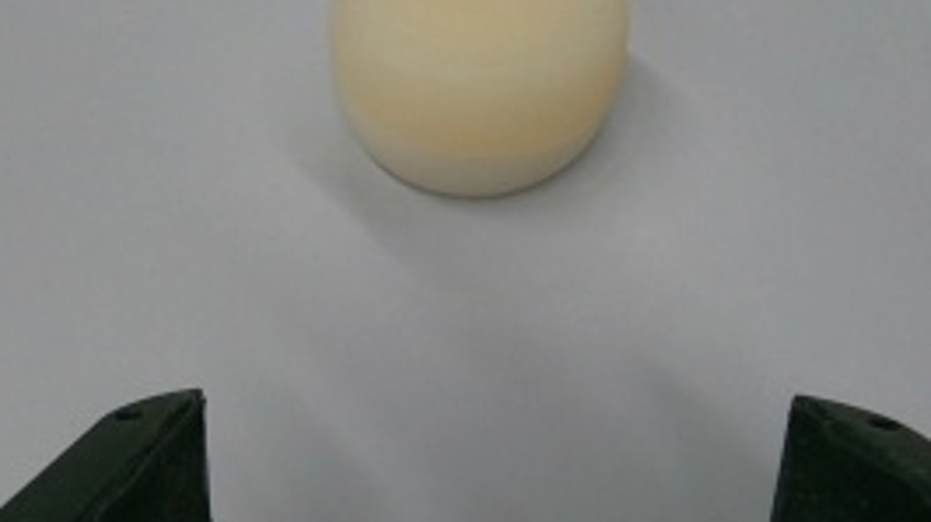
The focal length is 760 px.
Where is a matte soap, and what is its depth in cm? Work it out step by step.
Pixel: (481, 61)
Opposite edges: (334, 77), (621, 77)
Size in pixels = 621 - 334 = 287 px
Physical size ≈ 5.9 cm
Depth = focal length * physical size / size in pixels = 760 * 5.9 / 287 = 15.6 cm
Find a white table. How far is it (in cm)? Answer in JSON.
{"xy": [901, 218], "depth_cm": 16.7}
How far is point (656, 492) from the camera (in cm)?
14.3
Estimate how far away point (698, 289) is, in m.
0.16
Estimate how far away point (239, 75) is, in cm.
19.5
